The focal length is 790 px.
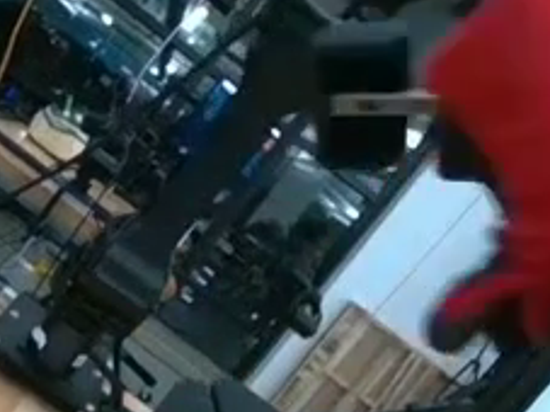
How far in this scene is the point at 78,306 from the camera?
842 mm

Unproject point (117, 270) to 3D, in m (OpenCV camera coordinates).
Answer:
(-0.163, 0.066, 0.796)

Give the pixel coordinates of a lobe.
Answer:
[524, 292]

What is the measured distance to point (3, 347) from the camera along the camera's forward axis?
2.636 feet

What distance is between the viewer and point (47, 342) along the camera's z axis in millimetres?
836

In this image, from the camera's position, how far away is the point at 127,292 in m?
0.796

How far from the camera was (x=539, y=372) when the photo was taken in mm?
847

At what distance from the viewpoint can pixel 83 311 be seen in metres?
0.842

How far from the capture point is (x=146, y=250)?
791 mm

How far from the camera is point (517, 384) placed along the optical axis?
84.9cm

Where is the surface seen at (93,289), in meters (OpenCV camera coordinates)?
(-0.193, 0.088, 0.813)
